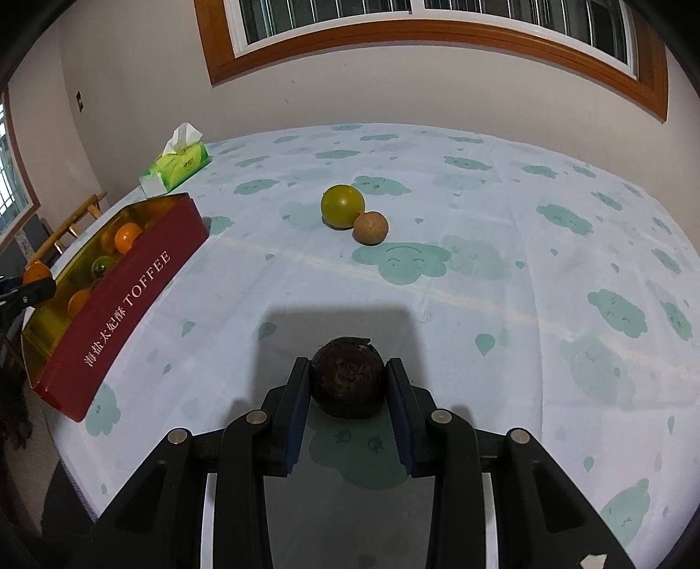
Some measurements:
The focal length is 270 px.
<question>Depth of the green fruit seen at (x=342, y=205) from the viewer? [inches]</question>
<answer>8 inches</answer>
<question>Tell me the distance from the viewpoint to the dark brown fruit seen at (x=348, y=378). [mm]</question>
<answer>106 millimeters</answer>
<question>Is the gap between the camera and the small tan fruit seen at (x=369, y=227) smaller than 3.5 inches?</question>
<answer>no</answer>
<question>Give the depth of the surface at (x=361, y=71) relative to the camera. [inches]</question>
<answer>22 inches</answer>
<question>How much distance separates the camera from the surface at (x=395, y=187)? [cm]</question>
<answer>26 centimeters</answer>
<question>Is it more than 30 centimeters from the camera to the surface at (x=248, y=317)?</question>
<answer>no</answer>
